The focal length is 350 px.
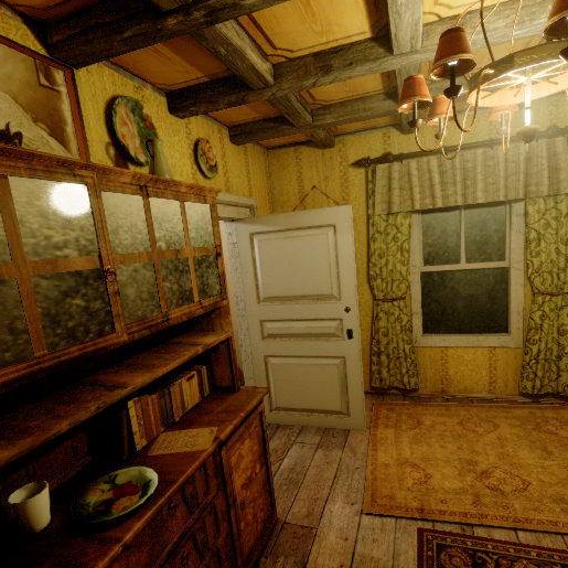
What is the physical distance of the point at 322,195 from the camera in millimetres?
3954

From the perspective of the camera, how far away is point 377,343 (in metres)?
3.84

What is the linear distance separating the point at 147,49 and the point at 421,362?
3.60 m

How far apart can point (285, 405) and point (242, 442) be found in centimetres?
162

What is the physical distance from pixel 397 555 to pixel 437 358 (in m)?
2.21

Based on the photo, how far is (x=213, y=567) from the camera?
1645 mm

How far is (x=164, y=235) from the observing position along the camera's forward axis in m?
1.69

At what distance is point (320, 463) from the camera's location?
2.89 m

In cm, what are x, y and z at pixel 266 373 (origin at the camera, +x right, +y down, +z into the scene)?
(-17, 91, 355)

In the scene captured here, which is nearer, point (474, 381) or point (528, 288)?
point (528, 288)

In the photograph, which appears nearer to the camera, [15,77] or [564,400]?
[15,77]

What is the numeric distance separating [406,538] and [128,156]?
2.84 meters

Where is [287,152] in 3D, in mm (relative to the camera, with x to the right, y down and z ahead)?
(49, -1452, 4027)

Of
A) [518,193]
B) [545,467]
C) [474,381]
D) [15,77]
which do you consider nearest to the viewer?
[15,77]

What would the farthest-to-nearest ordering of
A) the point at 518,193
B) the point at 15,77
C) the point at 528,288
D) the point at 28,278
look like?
1. the point at 528,288
2. the point at 518,193
3. the point at 15,77
4. the point at 28,278

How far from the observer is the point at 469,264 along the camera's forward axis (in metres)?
3.57

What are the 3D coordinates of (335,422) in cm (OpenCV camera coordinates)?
(51, 136, 335)

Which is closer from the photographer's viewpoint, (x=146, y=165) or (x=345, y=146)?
(x=146, y=165)

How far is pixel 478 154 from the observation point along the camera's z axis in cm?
323

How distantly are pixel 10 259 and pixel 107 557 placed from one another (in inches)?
37.0

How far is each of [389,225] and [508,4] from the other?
2.03m

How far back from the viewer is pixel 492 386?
11.8 feet

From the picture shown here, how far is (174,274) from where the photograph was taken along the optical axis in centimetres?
174
